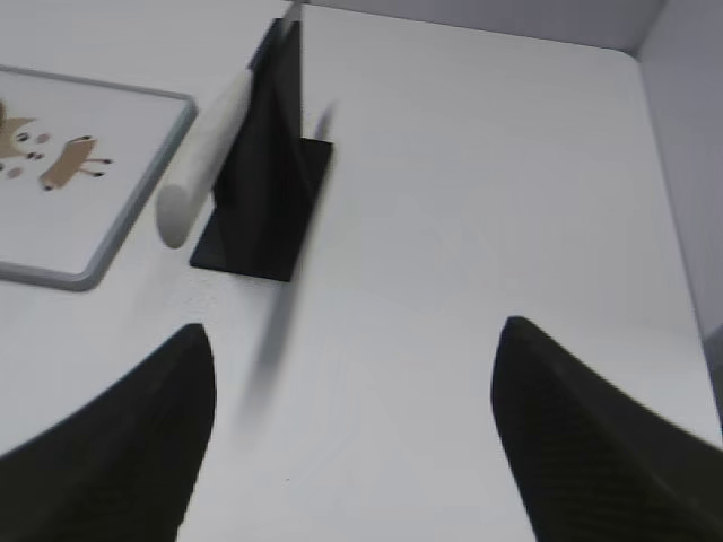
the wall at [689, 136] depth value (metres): 0.485
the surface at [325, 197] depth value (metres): 0.470
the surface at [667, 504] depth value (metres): 0.060
